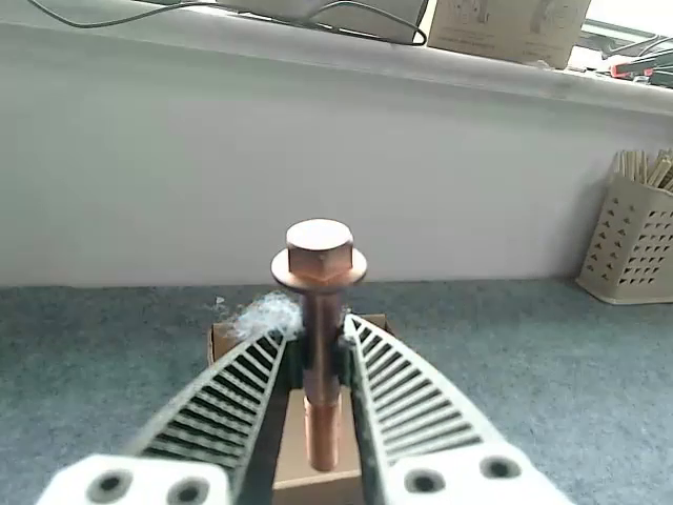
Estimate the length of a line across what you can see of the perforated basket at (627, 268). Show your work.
True size ≈ 15.7 cm
Edges: (620, 303), (659, 190)
Size in pixels = √((659 - 620)² + (303 - 190)²) = 120 px
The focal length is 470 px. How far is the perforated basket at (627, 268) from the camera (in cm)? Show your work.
Distance = focal length · true size / size in pixels = 470 · 15.7 / 120 = 61.5 cm
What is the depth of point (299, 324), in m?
0.127
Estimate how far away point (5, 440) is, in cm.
31.3
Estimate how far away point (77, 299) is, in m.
0.465
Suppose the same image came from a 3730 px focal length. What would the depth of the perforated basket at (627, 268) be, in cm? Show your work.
Distance = focal length · true size / size in pixels = 3730 · 15.7 / 120 = 488.0 cm
